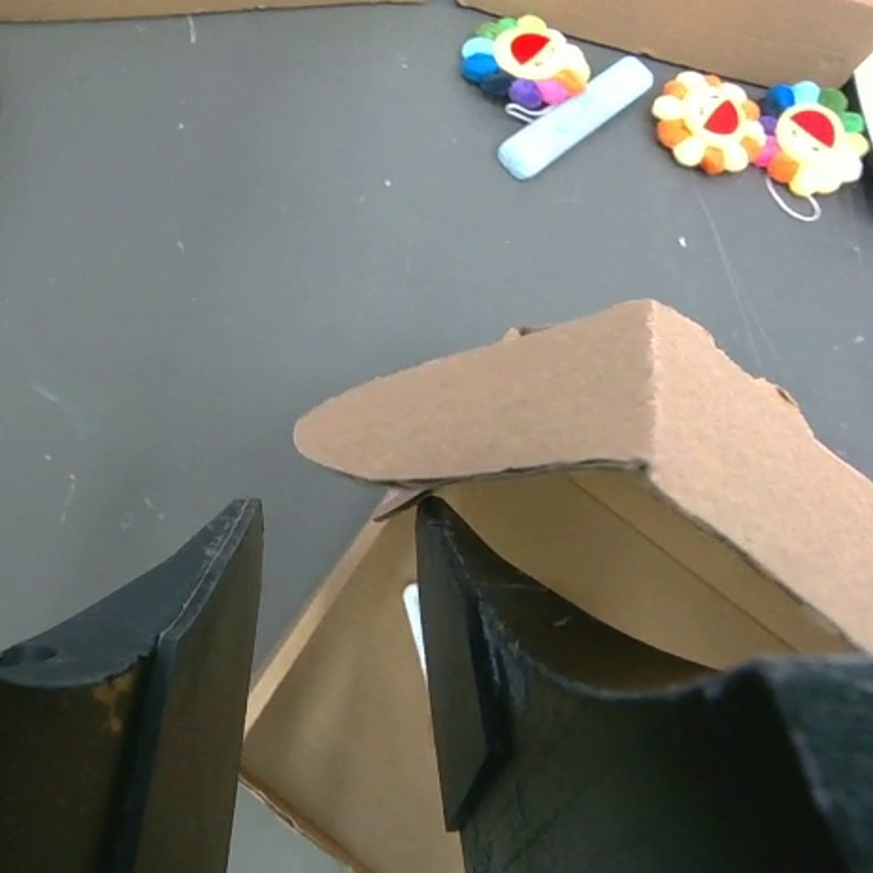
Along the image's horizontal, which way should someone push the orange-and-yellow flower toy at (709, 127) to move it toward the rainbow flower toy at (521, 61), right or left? Left.
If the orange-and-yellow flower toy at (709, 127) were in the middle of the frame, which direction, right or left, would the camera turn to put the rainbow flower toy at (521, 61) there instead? Left.
